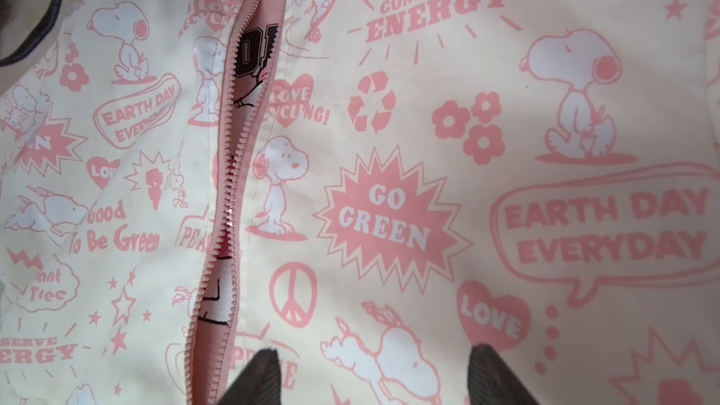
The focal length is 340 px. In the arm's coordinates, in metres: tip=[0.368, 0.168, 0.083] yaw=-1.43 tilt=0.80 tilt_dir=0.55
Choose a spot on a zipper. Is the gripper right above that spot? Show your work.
Zipper: at (228, 213)
Spot straight below the gripper: (421, 344)
Gap right in the picture ≈ -0.113 m
Gap up in the picture ≈ 0.058 m
Picture right, in the arm's axes = (cos(yaw), sin(yaw)) = (cos(-1.43), sin(-1.43)) = (0.140, -0.990)
Picture up, in the arm's axes = (-sin(yaw), cos(yaw)) = (0.990, 0.140)
Move = gap right · picture right + gap up · picture up = -0.113 · (0.140, -0.990) + 0.058 · (0.990, 0.140) = (0.042, 0.120) m
New position = tip + move = (0.368, 0.168) + (0.042, 0.120) = (0.410, 0.288) m
Distance to move = √(0.042² + 0.120²) = 0.127 m
Lined up (within 0.02 m)? 0.127 ≥ 0.02, so no
